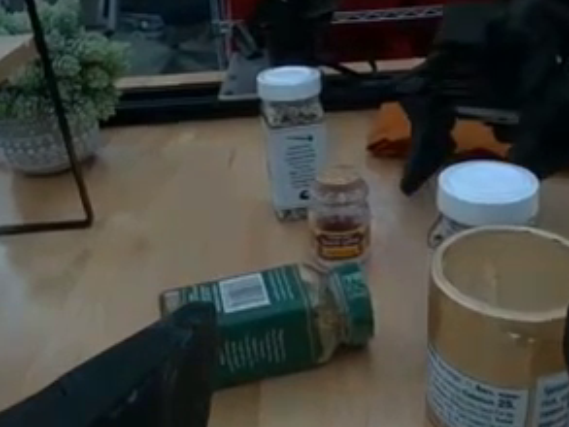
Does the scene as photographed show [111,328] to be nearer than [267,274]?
No

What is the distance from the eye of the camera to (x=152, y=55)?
3108 mm

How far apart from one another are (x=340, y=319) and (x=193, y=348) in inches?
9.40

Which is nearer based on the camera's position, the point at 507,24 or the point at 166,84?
the point at 507,24

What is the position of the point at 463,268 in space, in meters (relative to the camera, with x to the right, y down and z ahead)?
(0.066, 0.020, 0.225)

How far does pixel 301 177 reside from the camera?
0.456 metres

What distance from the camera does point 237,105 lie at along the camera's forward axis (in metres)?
0.679

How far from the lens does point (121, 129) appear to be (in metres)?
0.682

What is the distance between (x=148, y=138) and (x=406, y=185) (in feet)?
0.959

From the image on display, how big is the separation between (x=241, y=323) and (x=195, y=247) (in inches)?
6.09

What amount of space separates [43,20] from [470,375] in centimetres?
48.5

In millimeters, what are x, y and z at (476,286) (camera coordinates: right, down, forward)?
(72, 27, 228)

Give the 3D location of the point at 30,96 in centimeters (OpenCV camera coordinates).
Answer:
(-20.7, -9.6, 53.4)

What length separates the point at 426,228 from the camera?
449 mm

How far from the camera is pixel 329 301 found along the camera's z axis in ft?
1.060

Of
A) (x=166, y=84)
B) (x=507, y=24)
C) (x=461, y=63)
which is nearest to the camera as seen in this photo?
(x=507, y=24)

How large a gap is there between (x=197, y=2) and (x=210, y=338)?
10.402ft

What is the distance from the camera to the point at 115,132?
67.7 centimetres

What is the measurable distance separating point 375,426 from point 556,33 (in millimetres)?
324

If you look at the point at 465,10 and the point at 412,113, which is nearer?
the point at 465,10

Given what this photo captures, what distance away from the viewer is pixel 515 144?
42.8 centimetres

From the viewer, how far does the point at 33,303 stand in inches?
16.33

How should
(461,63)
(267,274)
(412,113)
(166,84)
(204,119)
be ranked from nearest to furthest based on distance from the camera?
(267,274) → (461,63) → (412,113) → (204,119) → (166,84)
